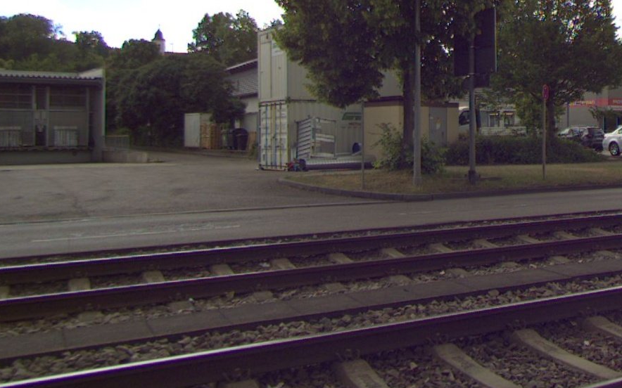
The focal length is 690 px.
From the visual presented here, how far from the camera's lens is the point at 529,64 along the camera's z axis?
24.3 metres

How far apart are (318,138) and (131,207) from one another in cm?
1263

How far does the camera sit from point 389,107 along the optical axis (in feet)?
84.2

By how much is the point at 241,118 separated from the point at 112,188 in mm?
30319

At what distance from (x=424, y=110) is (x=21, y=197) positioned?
556 inches

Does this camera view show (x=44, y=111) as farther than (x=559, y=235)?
Yes

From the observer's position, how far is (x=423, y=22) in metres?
18.1

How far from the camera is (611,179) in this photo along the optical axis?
63.3ft

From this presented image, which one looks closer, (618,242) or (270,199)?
(618,242)

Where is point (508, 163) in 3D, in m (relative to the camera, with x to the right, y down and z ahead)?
(6.19, -0.87, 21.20)

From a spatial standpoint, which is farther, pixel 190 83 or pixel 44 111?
pixel 44 111

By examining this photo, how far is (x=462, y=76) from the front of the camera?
1902cm

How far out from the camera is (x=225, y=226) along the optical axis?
11.4 m

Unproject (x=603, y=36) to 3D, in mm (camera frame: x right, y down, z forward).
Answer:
(11640, -5964, 25847)

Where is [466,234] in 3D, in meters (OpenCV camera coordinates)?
(2.00, 0.51, 8.81)

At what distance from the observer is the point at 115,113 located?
212 ft

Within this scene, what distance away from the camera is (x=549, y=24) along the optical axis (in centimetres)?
2534

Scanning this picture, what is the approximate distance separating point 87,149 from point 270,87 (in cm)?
3297

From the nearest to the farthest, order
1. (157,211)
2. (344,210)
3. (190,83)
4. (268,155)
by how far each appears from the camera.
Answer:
(344,210) < (157,211) < (268,155) < (190,83)

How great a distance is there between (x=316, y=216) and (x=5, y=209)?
6640 mm

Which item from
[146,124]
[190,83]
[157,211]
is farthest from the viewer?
[146,124]

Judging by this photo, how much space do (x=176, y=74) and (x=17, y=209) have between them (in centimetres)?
4170

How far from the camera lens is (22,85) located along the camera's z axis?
192 feet
